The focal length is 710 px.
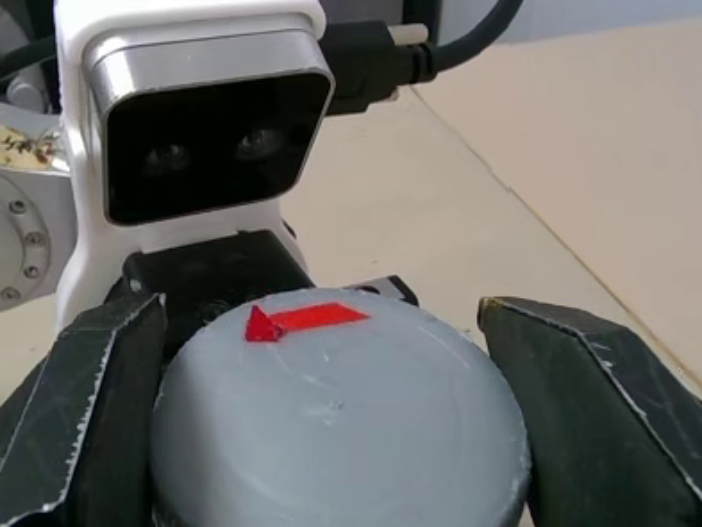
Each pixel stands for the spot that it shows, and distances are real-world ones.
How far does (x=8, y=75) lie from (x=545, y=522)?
0.140m

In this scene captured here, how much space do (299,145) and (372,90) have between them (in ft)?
0.069

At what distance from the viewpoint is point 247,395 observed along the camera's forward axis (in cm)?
8.8

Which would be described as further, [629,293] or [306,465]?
[629,293]

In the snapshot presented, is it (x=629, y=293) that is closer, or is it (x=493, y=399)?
(x=493, y=399)

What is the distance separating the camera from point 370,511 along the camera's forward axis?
0.076 meters

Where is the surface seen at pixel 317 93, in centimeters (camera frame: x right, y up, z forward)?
(-0.6, 3.0, 12.6)

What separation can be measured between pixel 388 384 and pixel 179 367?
1.12 inches

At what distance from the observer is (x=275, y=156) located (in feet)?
0.455

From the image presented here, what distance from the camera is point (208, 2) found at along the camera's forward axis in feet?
0.380

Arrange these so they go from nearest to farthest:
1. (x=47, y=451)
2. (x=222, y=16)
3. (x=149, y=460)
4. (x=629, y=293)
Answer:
(x=47, y=451) < (x=149, y=460) < (x=222, y=16) < (x=629, y=293)

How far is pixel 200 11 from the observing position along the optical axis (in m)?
0.116

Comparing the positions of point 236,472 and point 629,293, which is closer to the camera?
point 236,472

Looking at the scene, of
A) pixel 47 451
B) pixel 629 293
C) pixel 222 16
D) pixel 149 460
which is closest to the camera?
pixel 47 451

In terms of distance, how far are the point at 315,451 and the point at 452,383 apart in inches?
0.82

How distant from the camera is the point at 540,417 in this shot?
88 mm

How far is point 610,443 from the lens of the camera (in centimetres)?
7.2

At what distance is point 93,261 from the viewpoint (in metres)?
0.151

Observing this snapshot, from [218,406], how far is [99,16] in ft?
0.220

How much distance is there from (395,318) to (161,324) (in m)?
0.033

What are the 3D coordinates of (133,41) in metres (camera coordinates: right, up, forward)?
(-0.036, 0.036, 0.112)

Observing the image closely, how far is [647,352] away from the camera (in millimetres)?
78

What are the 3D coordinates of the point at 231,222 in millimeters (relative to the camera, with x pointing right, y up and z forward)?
(-27, 9, 158)
